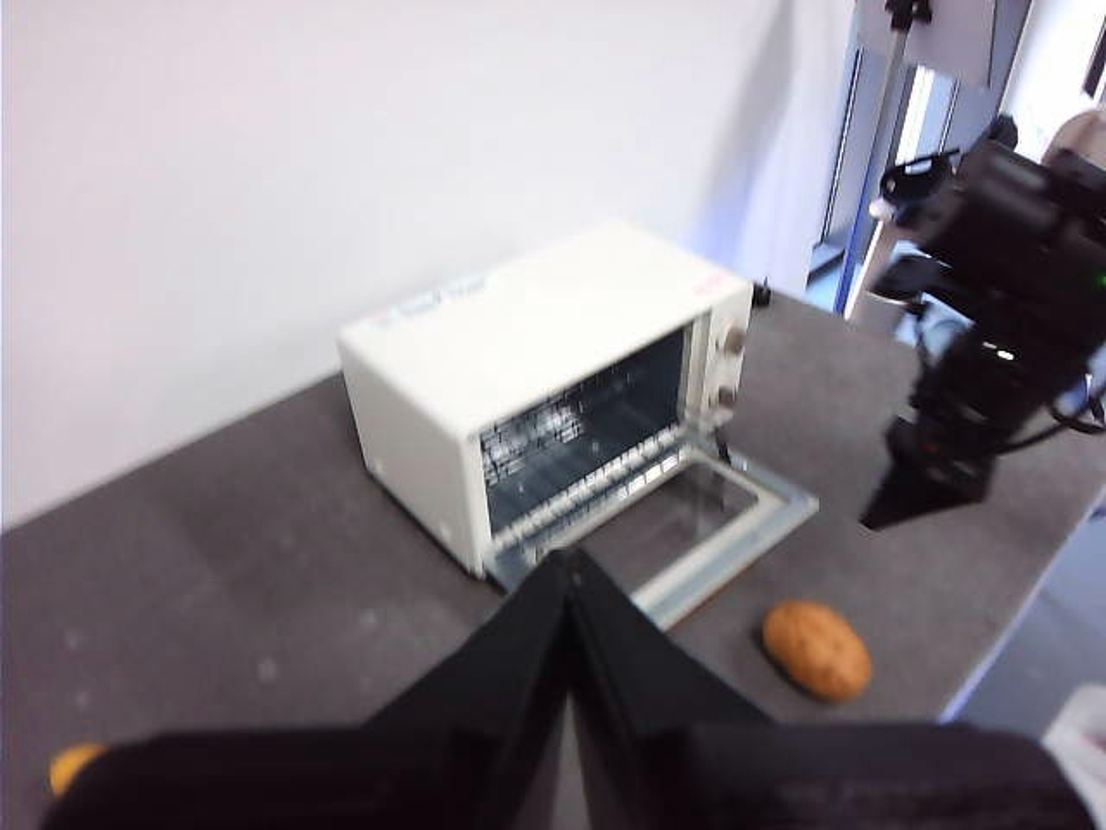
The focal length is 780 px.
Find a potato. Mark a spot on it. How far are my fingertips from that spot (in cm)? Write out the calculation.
Where the fingertips would meet: pixel (572, 604), depth ≈ 12.3 cm
Potato: pixel (823, 656), depth ≈ 62.3 cm
Forward = object depth - fingertip depth = 62.3 - 12.3 = 50.0 cm
Right of the fingertips ≈ 20.3 cm
Down from the fingertips ≈ 16.0 cm
Distance = √(forward² + right² + down²) = √(50.0² + 20.3² + 16.0²) = 56.3 cm
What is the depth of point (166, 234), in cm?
79.1
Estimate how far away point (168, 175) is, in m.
0.77
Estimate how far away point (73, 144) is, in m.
0.70
